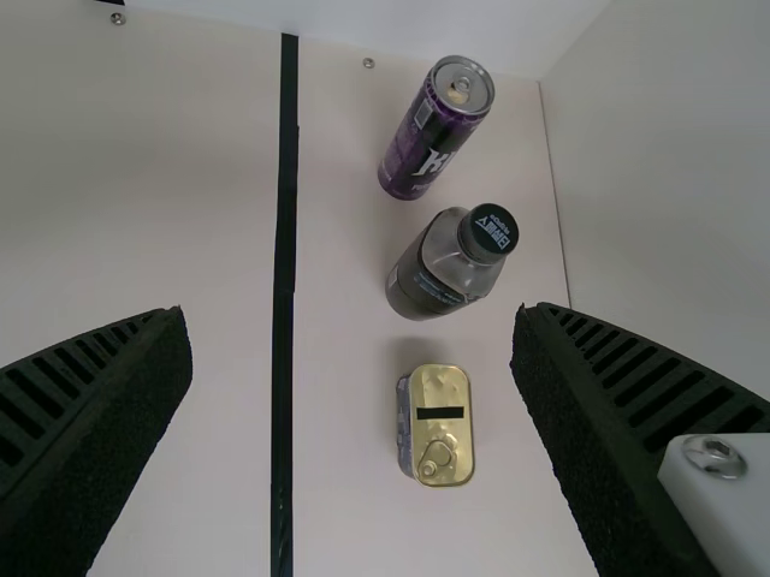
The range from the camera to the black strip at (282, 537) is 38.3 cm.
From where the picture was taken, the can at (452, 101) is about 36.4 cm away.
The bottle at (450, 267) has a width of 6.9 cm.
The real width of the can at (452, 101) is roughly 5.3 cm.
